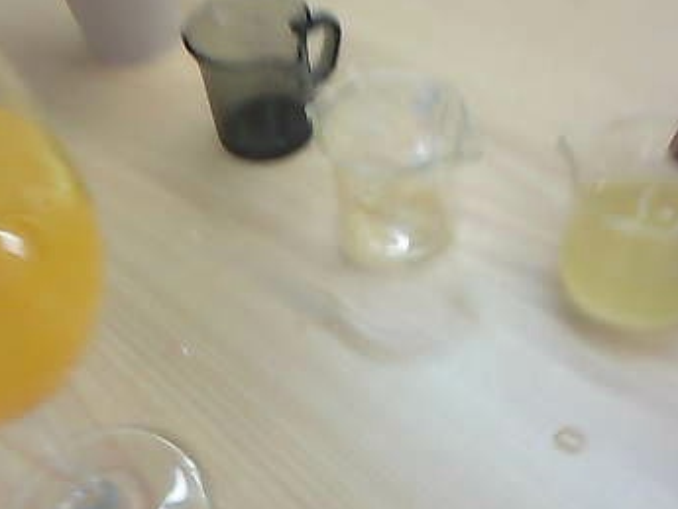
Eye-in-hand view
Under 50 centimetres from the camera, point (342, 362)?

yes

